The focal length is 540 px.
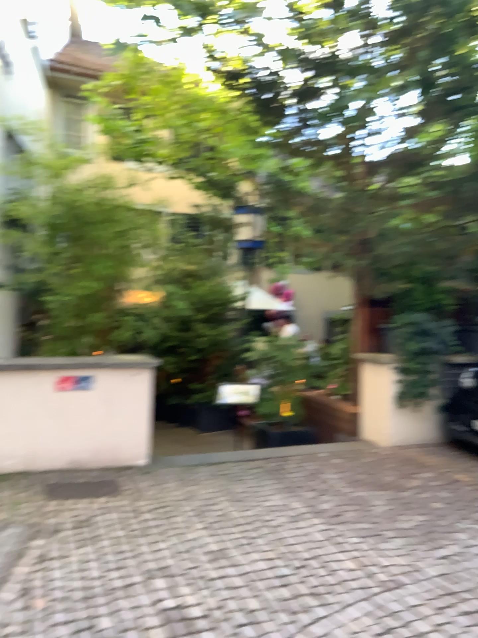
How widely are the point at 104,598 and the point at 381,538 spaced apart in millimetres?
1789

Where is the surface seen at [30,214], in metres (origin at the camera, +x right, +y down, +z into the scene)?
(-1.82, -0.85, 4.70)

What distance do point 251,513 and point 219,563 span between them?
752 millimetres

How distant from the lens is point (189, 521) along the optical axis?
11.5 ft

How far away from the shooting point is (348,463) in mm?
4902

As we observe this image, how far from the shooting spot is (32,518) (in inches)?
132

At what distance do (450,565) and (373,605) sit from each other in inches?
28.9

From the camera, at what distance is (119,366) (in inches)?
180

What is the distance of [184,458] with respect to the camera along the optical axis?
4.77 meters

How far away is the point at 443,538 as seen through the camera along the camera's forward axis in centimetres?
350

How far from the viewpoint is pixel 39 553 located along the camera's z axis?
2.92 m

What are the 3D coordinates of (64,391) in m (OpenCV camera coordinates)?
(-1.41, 0.64, 4.37)

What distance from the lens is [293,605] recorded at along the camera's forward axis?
2.62 metres

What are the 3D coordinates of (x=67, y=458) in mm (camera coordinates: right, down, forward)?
(-1404, 1203, 4410)

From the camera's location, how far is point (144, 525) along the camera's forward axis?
11.1 feet
